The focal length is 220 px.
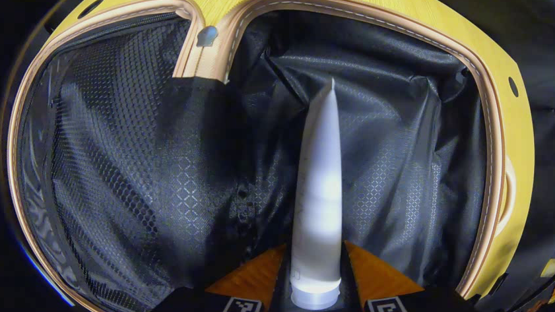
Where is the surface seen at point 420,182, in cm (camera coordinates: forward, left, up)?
(15.5, -12.7, -2.8)

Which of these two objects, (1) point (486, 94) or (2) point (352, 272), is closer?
(2) point (352, 272)

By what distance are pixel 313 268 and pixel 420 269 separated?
0.157 metres

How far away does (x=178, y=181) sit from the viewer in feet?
0.291

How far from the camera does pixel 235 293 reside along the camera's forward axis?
7.2 centimetres

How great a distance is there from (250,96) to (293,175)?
6.8 cm

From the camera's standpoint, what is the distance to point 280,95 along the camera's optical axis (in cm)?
14.4

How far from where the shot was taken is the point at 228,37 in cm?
8.6

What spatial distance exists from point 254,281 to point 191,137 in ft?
0.268

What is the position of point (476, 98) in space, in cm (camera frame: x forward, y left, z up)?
(12.0, -18.0, 6.4)

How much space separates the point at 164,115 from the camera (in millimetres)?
90

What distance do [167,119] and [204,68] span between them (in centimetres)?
3.2

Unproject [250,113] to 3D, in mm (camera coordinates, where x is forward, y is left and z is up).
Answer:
(131, 18, 30)

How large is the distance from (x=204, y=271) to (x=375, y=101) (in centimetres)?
18.0

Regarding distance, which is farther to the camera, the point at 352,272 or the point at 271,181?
the point at 271,181

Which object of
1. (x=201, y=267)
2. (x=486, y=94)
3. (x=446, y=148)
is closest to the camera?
(x=201, y=267)

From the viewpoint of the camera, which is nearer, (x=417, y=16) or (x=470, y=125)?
(x=470, y=125)

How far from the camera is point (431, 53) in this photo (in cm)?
12.0

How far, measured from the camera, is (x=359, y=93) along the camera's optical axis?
0.152 m

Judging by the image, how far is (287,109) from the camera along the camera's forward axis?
5.74 inches

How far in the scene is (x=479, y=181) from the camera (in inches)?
4.73

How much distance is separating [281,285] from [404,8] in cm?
35.1

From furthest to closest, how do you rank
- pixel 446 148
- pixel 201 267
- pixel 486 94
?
pixel 446 148 → pixel 486 94 → pixel 201 267
